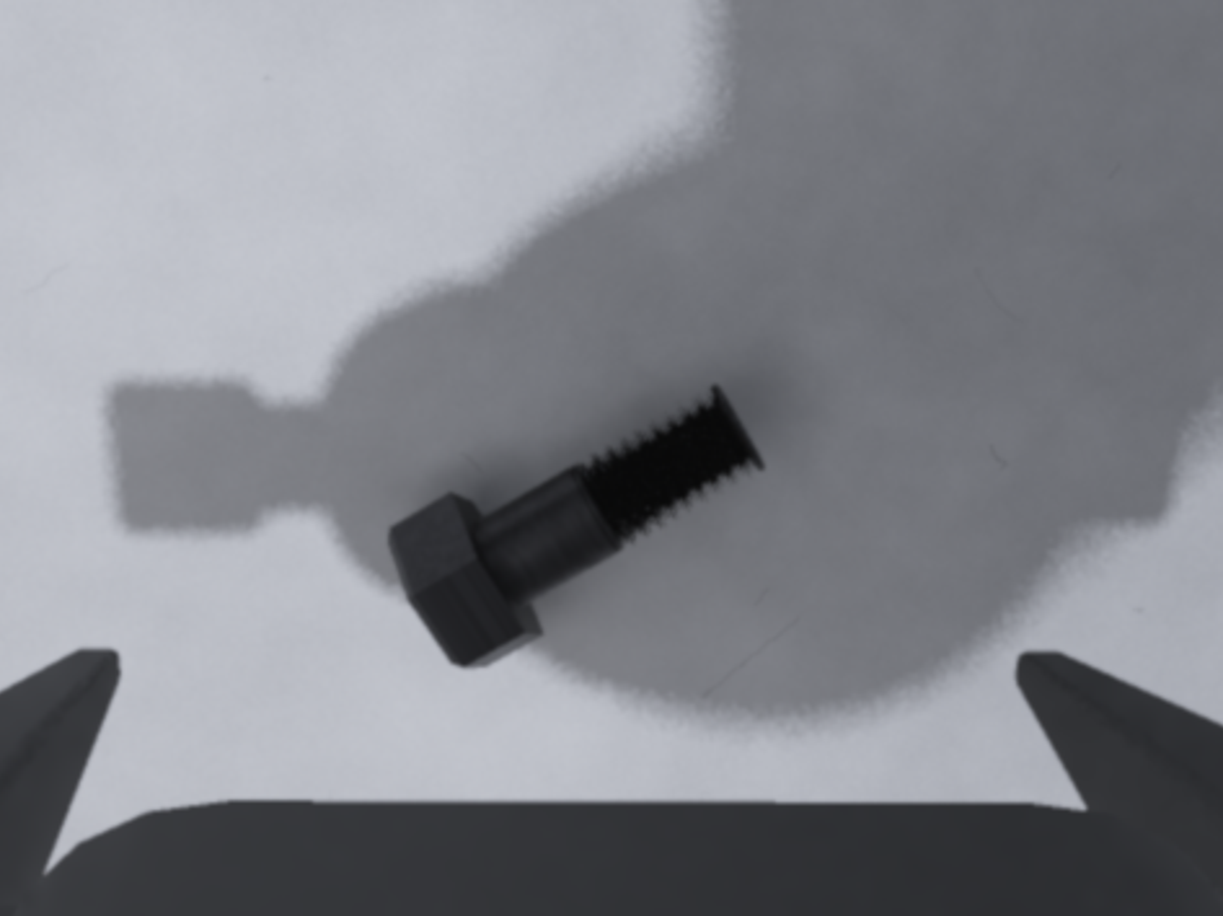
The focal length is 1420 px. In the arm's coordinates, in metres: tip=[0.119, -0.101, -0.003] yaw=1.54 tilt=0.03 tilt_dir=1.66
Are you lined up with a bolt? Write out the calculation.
Bolt: pixel (554, 531)
Where the gripper would land: (536, 496)
Offset right in the image ≈ 0.003 m
Offset up in the image ≈ -0.004 m
Image right, in the arm's axes = (cos(yaw), sin(yaw)) = (cos(1.54), sin(1.54)) = (0.031, 1.000)
Image up, in the arm's axes = (-sin(yaw), cos(yaw)) = (-1.000, 0.031)
Move = offset right × image right + offset up × image up = 0.003 × (0.031, 1.000) + (-0.004) × (-1.000, 0.031) = (0.004, 0.003) m
Target = tip + move = (0.119, -0.101) + (0.004, 0.003) = (0.123, -0.098) m
Distance to move = √(0.004² + 0.003²) = 0.005 m
Lined up (within 0.02 m)? 0.005 < 0.02, so yes
